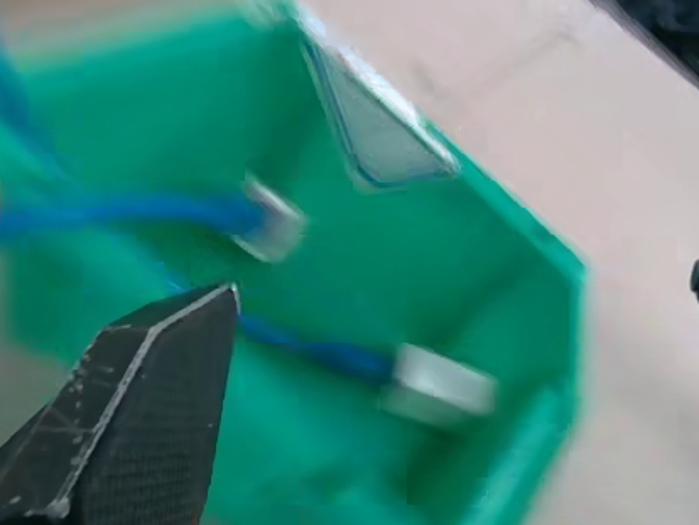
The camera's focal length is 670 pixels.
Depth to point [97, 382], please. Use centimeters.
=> It's 6.9cm away.
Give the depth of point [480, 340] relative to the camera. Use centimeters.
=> Around 23.3cm.
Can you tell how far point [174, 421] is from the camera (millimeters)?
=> That's 78mm.
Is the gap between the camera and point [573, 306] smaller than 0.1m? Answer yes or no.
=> No.
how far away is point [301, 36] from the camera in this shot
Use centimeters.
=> Roughly 22.2cm from the viewpoint.
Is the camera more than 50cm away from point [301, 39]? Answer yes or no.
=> No.
